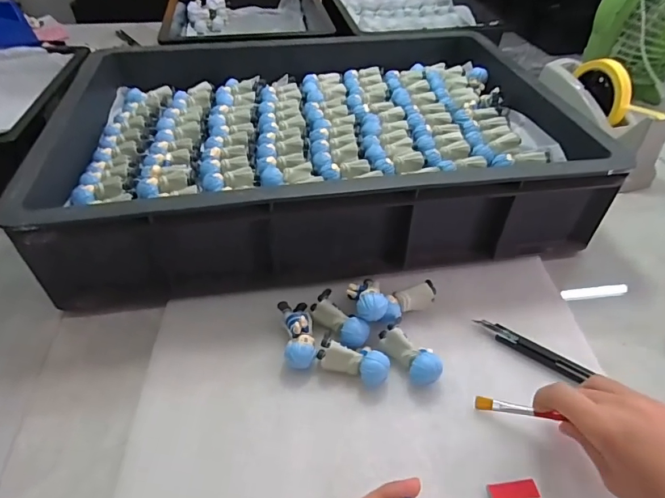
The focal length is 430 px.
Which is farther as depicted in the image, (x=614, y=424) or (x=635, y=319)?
(x=635, y=319)

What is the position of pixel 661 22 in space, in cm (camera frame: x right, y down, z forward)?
(52.4, -36.0, 70.2)

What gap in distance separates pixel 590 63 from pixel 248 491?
2.278ft

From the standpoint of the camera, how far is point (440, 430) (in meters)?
0.349

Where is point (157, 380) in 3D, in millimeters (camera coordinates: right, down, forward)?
(-150, 113, 369)

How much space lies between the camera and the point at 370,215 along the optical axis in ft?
1.465

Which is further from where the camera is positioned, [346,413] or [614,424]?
[346,413]

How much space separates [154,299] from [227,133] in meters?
0.227

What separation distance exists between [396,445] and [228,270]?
0.222 metres

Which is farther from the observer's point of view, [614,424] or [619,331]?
[619,331]

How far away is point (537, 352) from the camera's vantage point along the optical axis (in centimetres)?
39.8

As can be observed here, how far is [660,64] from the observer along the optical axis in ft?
2.325

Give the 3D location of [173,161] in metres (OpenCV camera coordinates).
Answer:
(-0.179, -0.098, 0.489)

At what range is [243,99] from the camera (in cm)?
61.0

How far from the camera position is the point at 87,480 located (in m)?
0.312

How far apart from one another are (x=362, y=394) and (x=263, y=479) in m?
0.104

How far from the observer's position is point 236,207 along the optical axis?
382mm

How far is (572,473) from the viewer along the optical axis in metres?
0.321

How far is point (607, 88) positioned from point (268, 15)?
0.783 meters

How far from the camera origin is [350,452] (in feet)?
1.093

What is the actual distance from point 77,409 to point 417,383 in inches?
11.25

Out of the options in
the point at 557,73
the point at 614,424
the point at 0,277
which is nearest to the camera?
the point at 614,424

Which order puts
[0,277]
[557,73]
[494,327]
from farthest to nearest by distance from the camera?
[557,73] > [0,277] > [494,327]
